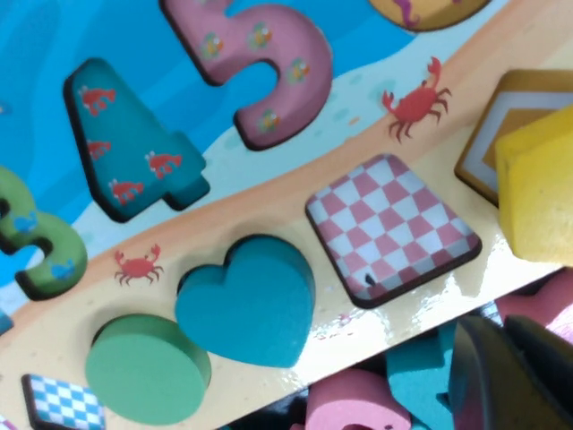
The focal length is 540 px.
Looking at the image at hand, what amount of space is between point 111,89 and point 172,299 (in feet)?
0.182

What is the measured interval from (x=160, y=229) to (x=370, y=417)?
3.02 inches

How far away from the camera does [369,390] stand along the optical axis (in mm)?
149

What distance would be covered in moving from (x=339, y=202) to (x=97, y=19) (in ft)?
0.214

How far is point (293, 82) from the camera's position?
4.55 inches

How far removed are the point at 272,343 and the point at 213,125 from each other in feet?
0.187

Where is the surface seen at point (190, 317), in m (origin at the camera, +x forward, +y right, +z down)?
(0.138, -0.025, 0.025)

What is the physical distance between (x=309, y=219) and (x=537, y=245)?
5.0 centimetres

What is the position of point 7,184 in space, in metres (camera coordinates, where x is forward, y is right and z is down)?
(0.137, -0.070, -0.009)

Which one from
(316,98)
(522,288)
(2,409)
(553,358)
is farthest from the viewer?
(2,409)

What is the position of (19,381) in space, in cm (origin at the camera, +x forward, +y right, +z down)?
(16.9, -8.3, 5.0)

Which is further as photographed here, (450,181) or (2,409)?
(2,409)

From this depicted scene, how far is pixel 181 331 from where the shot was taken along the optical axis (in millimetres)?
146

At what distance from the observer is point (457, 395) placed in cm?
11.2

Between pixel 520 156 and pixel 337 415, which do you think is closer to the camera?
pixel 520 156

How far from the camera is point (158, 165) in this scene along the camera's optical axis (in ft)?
0.423

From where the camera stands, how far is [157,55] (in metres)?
0.115

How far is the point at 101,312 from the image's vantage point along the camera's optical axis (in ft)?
0.486

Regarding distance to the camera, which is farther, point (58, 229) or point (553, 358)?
point (58, 229)

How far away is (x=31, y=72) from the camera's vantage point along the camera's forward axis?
0.395 feet

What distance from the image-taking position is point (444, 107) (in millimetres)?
114

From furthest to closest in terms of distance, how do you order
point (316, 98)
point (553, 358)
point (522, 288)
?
point (522, 288) > point (316, 98) > point (553, 358)
